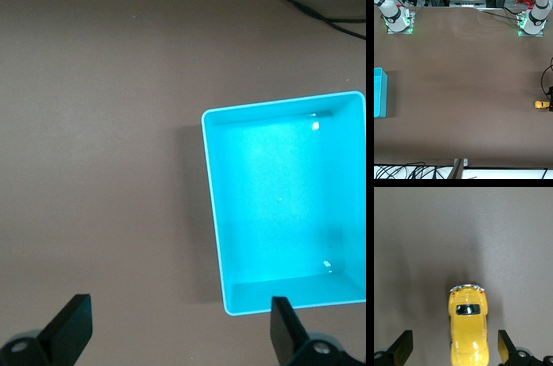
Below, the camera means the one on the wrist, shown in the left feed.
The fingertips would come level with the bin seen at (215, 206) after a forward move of 32.2 centimetres.
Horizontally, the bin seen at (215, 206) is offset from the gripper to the right.
